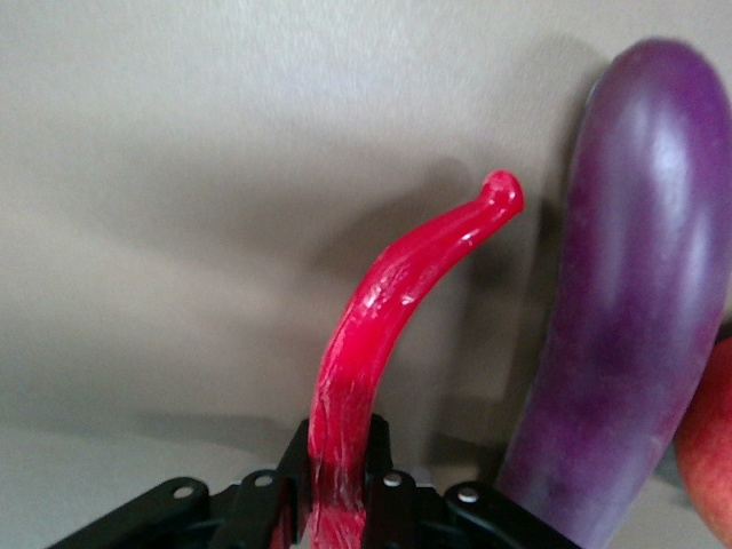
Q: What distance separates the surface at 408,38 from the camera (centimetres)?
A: 11.5 cm
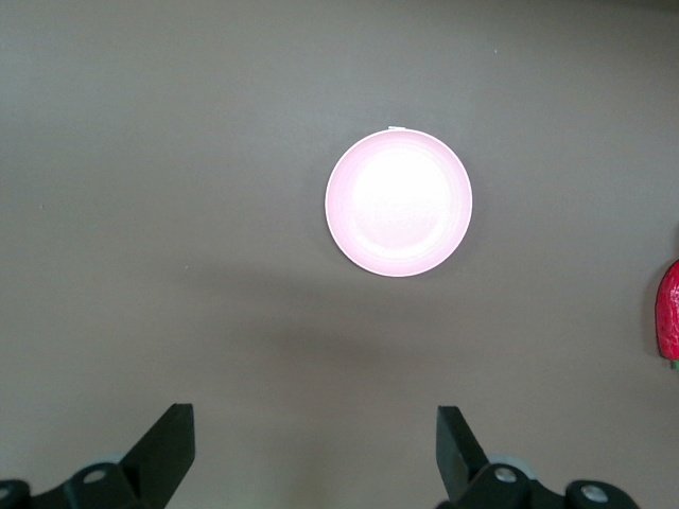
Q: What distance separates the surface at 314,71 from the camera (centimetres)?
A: 55.0 cm
